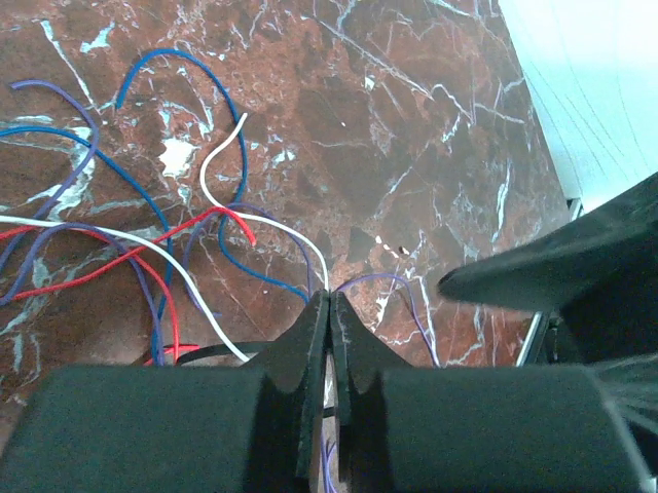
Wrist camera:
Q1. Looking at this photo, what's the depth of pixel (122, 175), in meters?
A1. About 0.168 meters.

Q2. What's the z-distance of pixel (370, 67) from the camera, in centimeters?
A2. That's 30.4 centimeters.

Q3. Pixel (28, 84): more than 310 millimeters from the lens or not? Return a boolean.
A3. false

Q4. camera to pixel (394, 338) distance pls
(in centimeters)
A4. Approximately 28.0 centimeters.

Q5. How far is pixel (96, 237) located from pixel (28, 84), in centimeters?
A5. It comes to 6.1 centimeters.

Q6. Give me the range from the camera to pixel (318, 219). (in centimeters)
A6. Roughly 24.5 centimeters from the viewpoint.

